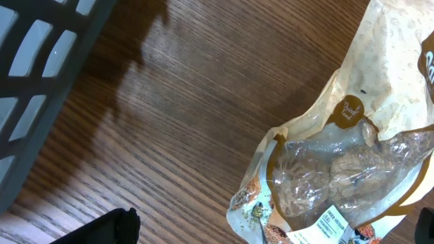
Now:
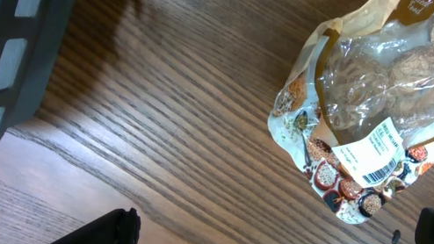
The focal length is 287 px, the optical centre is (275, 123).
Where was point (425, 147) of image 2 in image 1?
[372, 225]
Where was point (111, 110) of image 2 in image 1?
[83, 202]
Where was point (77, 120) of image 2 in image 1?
[49, 213]
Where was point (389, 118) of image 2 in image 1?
[333, 206]
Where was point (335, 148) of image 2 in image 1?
[289, 233]
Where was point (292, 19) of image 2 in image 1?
[250, 121]
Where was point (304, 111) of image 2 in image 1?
[260, 203]
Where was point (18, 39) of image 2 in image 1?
[8, 156]
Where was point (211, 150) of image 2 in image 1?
[178, 237]
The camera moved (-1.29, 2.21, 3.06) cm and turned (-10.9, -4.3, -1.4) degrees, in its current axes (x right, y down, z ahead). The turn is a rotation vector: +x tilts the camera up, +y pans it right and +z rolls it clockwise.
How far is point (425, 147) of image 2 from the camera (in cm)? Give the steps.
In image 1: (372, 225)
Lens distortion: small
Corrected for the turn = (372, 225) rotated by (10.9, 4.3, 1.4) degrees = (389, 171)
Parallax in x = 389 - 425 = -36 px
Pixels from centre = 389 - 275 = 114 px
Depth = (focal length * move right - pixels from centre * move ahead) / parallax = (287 * (-1.29) - 114 * 3.06) / (-36) = (-370.23 - 348.84) / (-36) = -719.07 / (-36) = 20.0 cm
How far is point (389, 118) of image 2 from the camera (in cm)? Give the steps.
In image 1: (333, 206)
Lens distortion: small
Corrected for the turn = (333, 206) rotated by (10.9, 4.3, 1.4) degrees = (352, 152)
Parallax in x = 352 - 389 = -37 px
Pixels from centre = 352 - 275 = 77 px
Depth = (focal length * move right - pixels from centre * move ahead) / parallax = (287 * (-1.29) - 77 * 3.06) / (-37) = (-370.23 - 235.62) / (-37) = -605.85 / (-37) = 16.4 cm
